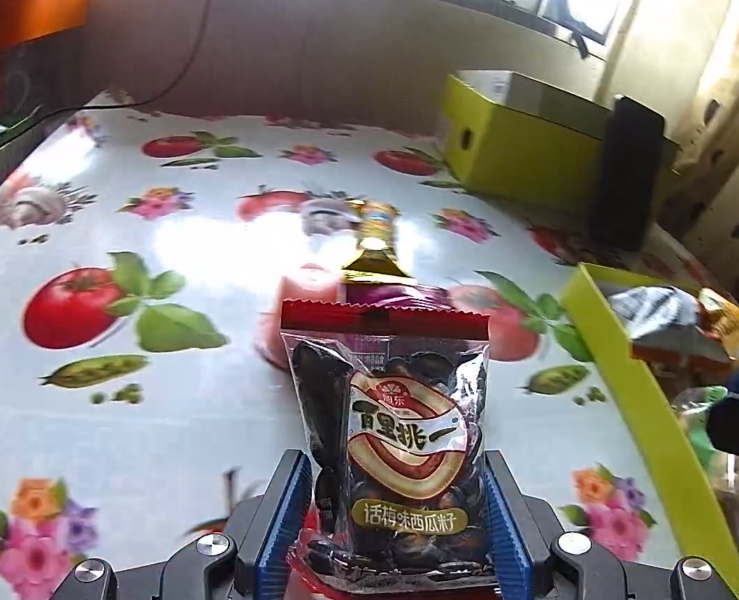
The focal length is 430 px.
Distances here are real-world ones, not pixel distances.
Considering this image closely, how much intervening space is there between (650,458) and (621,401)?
40 mm

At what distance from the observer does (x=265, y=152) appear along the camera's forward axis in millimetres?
405

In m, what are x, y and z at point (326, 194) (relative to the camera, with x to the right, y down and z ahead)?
(-0.036, -0.088, 0.348)

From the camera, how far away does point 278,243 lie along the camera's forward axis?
0.278 meters

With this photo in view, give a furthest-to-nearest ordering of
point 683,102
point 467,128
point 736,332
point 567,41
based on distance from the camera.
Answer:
1. point 567,41
2. point 683,102
3. point 467,128
4. point 736,332

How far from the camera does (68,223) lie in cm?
26.1

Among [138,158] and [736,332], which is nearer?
[736,332]

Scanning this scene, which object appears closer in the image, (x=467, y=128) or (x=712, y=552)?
(x=712, y=552)

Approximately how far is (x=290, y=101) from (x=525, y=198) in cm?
37.7

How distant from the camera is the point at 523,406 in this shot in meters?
0.206

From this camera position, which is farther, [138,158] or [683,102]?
[683,102]

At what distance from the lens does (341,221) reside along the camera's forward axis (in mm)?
315

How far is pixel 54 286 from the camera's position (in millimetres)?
209

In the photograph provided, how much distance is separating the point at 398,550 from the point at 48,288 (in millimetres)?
244

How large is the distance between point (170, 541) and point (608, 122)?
48.5 cm

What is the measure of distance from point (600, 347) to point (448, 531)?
0.193 m

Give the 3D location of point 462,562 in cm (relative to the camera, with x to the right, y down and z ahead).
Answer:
(2.2, 6.3, 8.7)

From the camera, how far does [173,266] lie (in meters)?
0.241

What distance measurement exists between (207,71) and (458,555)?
2.160ft

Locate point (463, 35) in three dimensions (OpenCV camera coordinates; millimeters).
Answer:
(134, -406, 553)

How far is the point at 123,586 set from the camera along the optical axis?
0.060m

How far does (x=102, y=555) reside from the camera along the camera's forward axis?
0.111m

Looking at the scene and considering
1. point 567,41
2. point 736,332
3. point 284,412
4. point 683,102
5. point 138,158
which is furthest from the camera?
point 567,41
